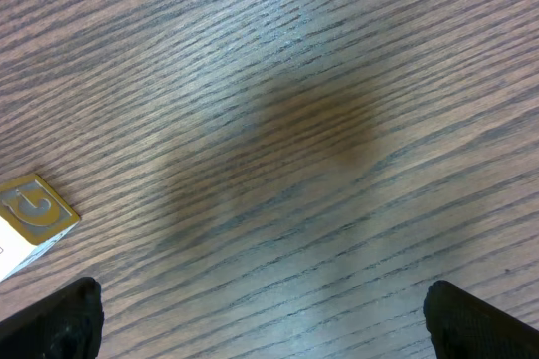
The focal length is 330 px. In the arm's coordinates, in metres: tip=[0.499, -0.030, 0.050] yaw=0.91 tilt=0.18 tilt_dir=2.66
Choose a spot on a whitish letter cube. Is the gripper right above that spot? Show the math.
Whitish letter cube: at (13, 219)
Spot straight below the gripper: (275, 225)
Gap right in the image: about -0.100 m
Gap up in the image: about 0.011 m
Image right, in the arm's axes = (cos(yaw), sin(yaw)) = (cos(0.91), sin(0.91)) = (0.614, 0.790)
Image up, in the arm's axes = (-sin(yaw), cos(yaw)) = (-0.790, 0.614)
Move = gap right * image right + gap up * image up = -0.100 * (0.614, 0.790) + 0.011 * (-0.790, 0.614) = (-0.070, -0.072) m
Target = tip + move = (0.499, -0.030) + (-0.070, -0.072) = (0.429, -0.102) m
Length of the move = sqrt((-0.070)^2 + (-0.072)^2) = 0.100 m
Lined up (within 0.02 m)? 0.100 >= 0.02, so no
